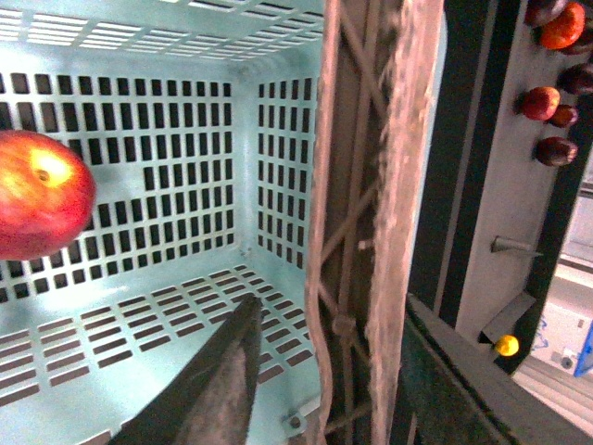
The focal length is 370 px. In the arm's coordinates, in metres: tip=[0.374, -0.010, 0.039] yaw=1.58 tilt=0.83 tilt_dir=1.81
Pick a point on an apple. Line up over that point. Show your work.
Apple: at (48, 189)
Where the gripper would land: (72, 179)
Error right in the image ~ -0.015 m
Error up in the image ~ -0.003 m
Image right, in the arm's axes = (cos(yaw), sin(yaw)) = (cos(1.58), sin(1.58)) = (-0.009, 1.000)
Image up, in the arm's axes = (-sin(yaw), cos(yaw)) = (-1.000, -0.009)
Move = error right * image right + error up * image up = -0.015 * (-0.009, 1.000) + (-0.003) * (-1.000, -0.009) = (0.003, -0.015) m
Target = tip + move = (0.374, -0.010) + (0.003, -0.015) = (0.377, -0.025) m
Length of the move = sqrt(0.003**2 + (-0.015)**2) = 0.015 m
Lined up already (within 0.02 m)? 0.015 < 0.02, so yes
